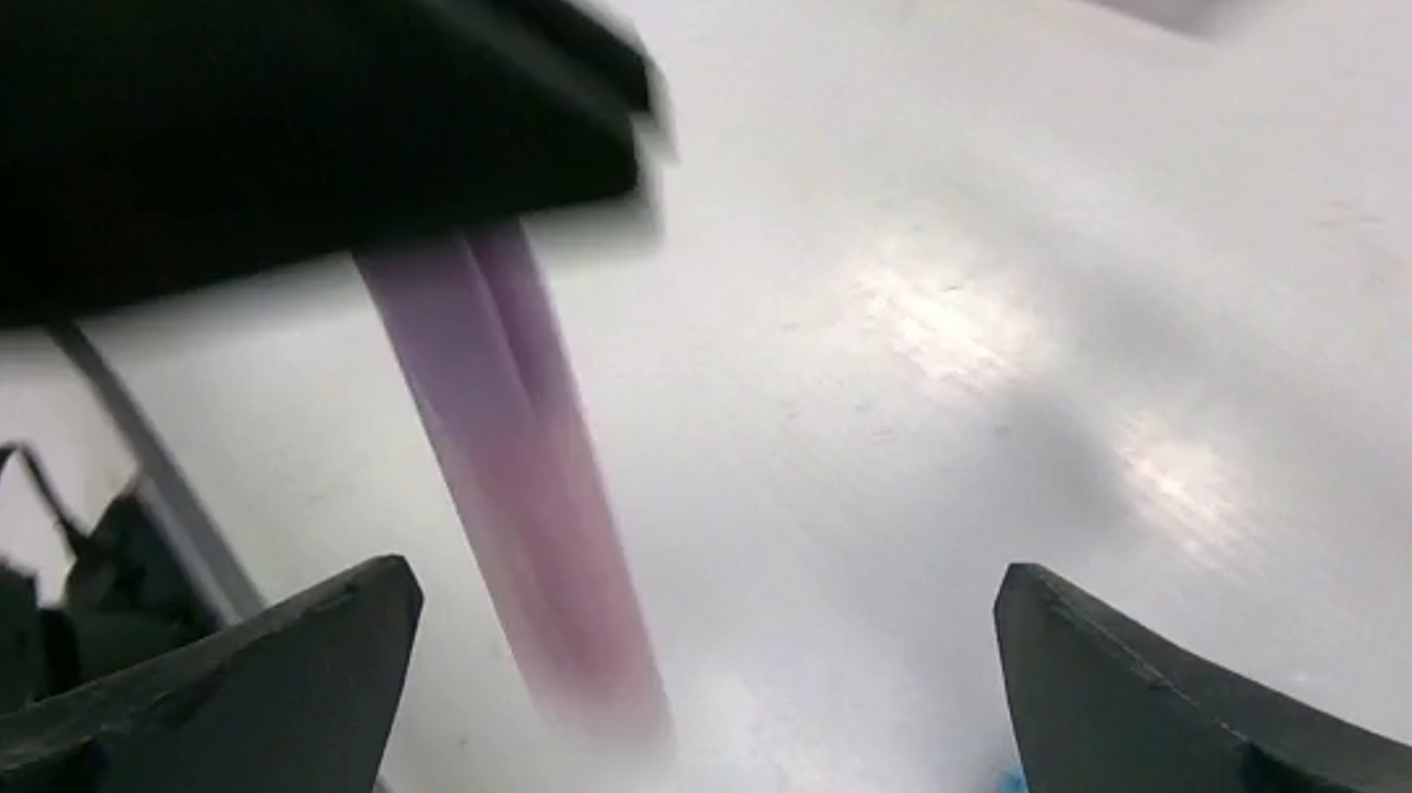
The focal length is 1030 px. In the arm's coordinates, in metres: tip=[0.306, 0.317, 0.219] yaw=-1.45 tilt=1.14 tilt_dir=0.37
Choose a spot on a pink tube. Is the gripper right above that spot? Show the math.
Pink tube: at (465, 311)
Spot straight below the gripper: (1030, 627)
Offset right in the image ≈ -0.025 m
Offset up in the image ≈ 0.038 m
Image right, in the arm's axes = (cos(yaw), sin(yaw)) = (cos(-1.45), sin(-1.45)) = (0.121, -0.993)
Image up, in the arm's axes = (-sin(yaw), cos(yaw)) = (0.993, 0.121)
Move = offset right * image right + offset up * image up = -0.025 * (0.121, -0.993) + 0.038 * (0.993, 0.121) = (0.035, 0.029) m
Target = tip + move = (0.306, 0.317) + (0.035, 0.029) = (0.341, 0.346) m
Distance to move = sqrt(0.035^2 + 0.029^2) = 0.045 m
Lined up (within 0.02 m)? 0.045 >= 0.02, so no
